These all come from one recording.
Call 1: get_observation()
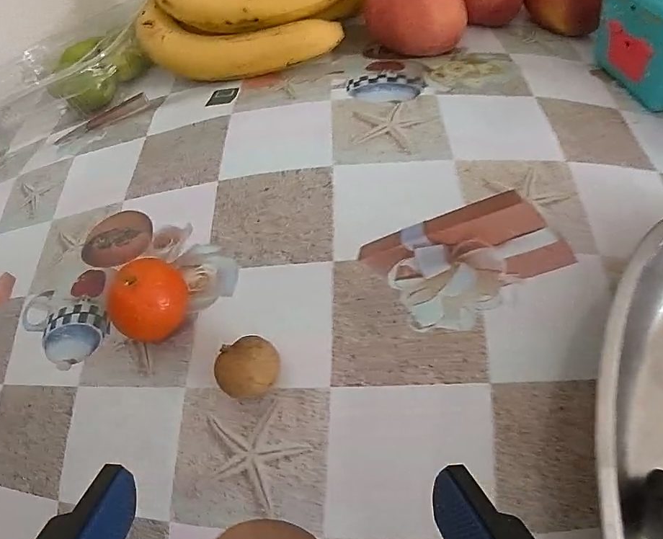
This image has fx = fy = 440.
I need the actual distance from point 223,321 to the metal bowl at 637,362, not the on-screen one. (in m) 0.190m
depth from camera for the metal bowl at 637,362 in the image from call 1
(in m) 0.155m
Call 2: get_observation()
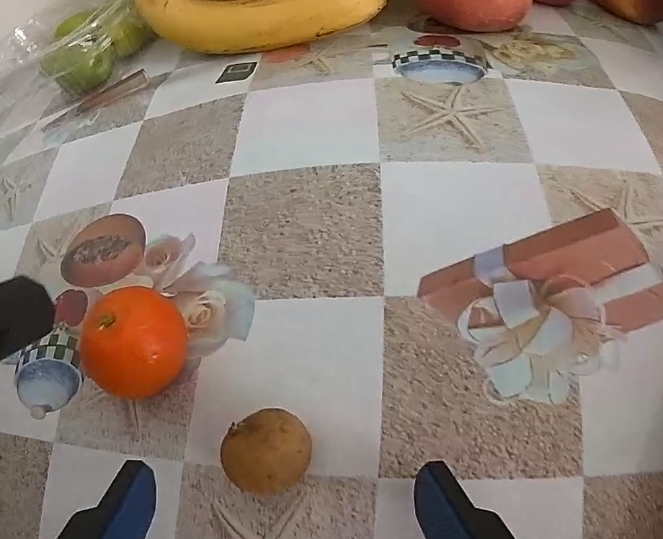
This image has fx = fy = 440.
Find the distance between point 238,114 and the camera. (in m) 0.217m
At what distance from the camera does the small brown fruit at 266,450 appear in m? 0.110m
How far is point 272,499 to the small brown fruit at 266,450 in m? 0.026m
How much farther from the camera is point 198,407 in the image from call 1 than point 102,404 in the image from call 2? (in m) 0.029m
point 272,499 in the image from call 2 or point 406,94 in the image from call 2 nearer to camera Point 272,499 in the image from call 2
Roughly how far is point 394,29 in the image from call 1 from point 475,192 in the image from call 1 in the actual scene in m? 0.138m
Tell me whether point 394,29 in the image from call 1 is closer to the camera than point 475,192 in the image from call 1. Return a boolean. False
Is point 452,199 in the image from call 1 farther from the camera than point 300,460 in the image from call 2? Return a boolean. True
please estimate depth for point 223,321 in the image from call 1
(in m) 0.202m
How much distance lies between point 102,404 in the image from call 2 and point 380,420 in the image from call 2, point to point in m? 0.107m
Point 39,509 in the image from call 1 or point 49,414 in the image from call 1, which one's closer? Point 39,509 in the image from call 1
